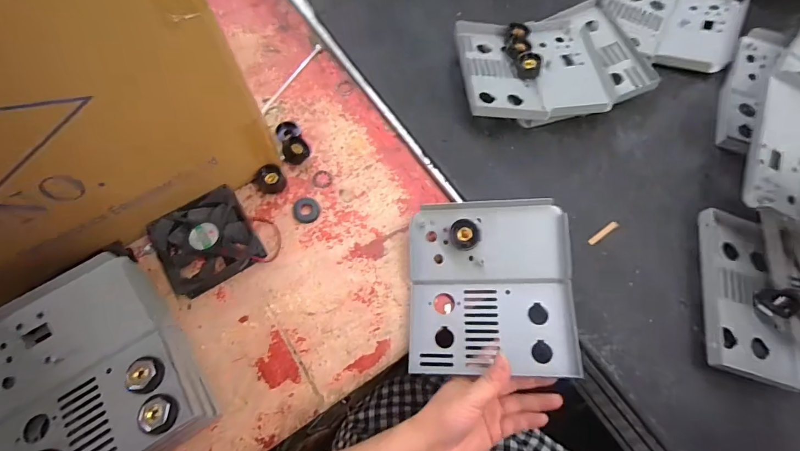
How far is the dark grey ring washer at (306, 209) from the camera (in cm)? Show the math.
Opposite edges: (292, 210), (320, 210)
True size ≈ 3.2 cm
Apparent size = 320 - 292 = 28 px
Focal length ≈ 410 px
Depth = focal length · true size / apparent size = 410 · 3.2 / 28 = 46.9 cm
